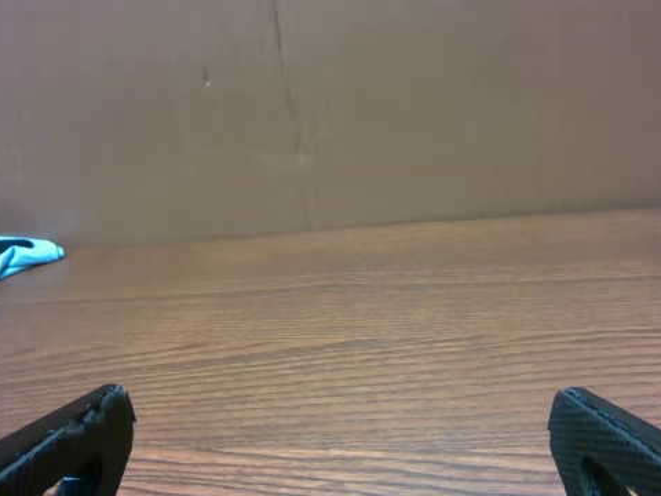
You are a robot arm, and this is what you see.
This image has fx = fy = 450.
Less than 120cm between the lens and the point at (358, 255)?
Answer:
yes
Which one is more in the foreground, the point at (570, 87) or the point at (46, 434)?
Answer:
the point at (46, 434)
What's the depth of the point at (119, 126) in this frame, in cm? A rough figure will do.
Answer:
61cm
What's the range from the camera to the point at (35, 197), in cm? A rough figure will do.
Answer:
68cm
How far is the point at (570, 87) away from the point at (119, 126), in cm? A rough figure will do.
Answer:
58cm
